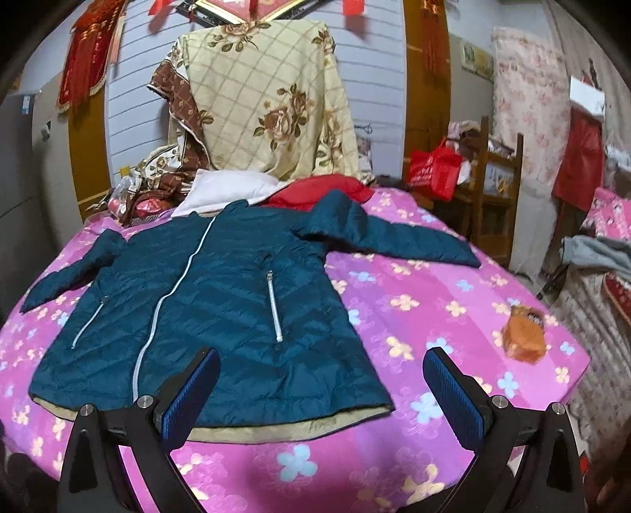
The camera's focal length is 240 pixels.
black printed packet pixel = not in the image
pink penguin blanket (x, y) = not in this picture
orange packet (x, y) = (524, 335)
